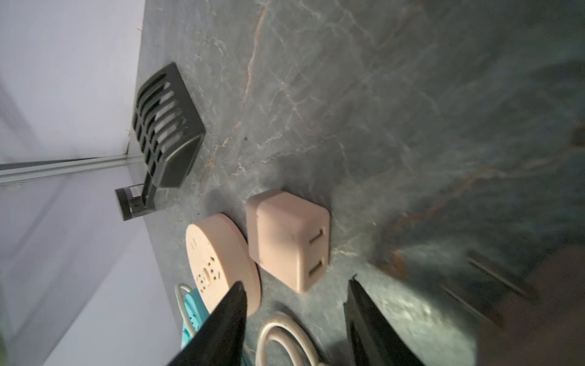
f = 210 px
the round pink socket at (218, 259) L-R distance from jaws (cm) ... left 6.0
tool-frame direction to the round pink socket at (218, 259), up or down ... down
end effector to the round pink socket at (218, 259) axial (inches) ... 2.2
